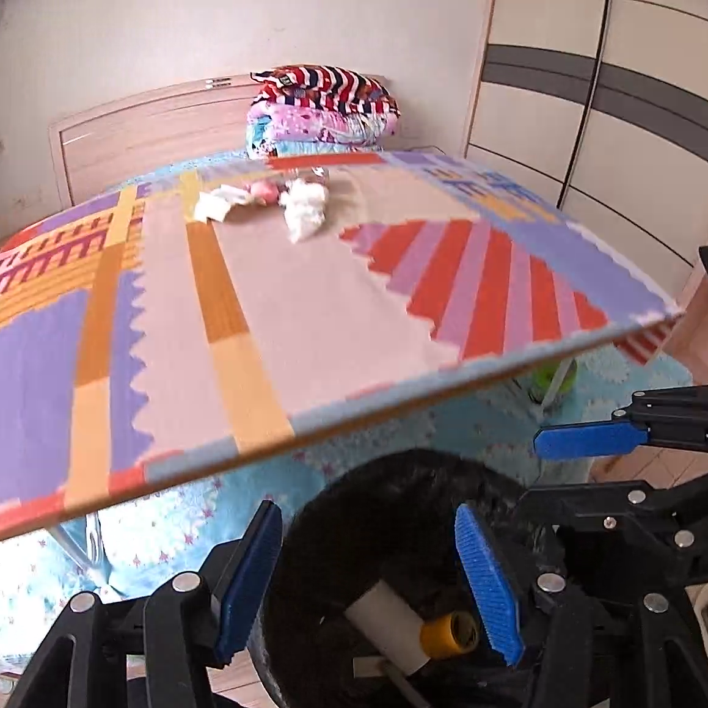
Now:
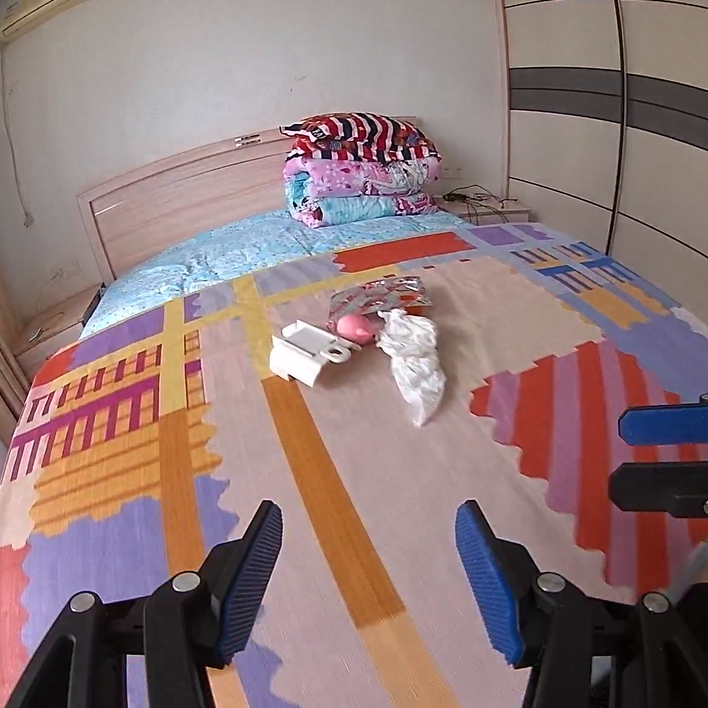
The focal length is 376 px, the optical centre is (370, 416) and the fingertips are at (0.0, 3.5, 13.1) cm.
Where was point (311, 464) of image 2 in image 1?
[207, 261]
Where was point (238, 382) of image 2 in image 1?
[168, 226]
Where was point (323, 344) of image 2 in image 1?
[235, 194]
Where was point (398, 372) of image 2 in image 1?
[288, 213]
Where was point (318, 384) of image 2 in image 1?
[227, 221]
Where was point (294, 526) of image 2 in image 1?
[184, 291]
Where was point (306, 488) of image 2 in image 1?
[199, 272]
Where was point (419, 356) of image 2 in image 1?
[307, 204]
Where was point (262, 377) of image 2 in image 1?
[187, 222]
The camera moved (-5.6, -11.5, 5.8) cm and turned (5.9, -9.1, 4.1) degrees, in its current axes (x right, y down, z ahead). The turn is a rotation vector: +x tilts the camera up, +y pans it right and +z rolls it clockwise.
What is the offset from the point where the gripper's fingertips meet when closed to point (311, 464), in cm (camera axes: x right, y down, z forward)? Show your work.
Same point in image 1: (207, 261)
Lens distortion: too large to triangulate
Estimated depth ~ 22.5 cm
Right of the camera = (x - centre x) * depth / focal length = (311 - 370) * 22.5 / 376 = -3.5 cm
Down from the camera = (y - centre y) * depth / focal length = (464 - 416) * 22.5 / 376 = 2.9 cm
From the fingertips = (right, down, depth) - fingertips = (-3.5, 2.9, 22.5) - (0.0, 3.5, 13.1) = (-3.5, -0.6, 9.4) cm
If I closed now, would that point be between the fingertips? no
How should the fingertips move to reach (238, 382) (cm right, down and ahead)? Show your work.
Same point in image 1: (168, 226)
Lens distortion: too large to triangulate
Estimated depth ~ 28.3 cm
Right of the camera ~ -10.4 cm
Down from the camera ~ -2.7 cm
From the fingertips = (right, down, depth) - fingertips = (-10.4, -2.7, 28.3) - (0.0, 3.5, 13.1) = (-10.4, -6.2, 15.2) cm
If I closed now, would that point be between the fingertips? no
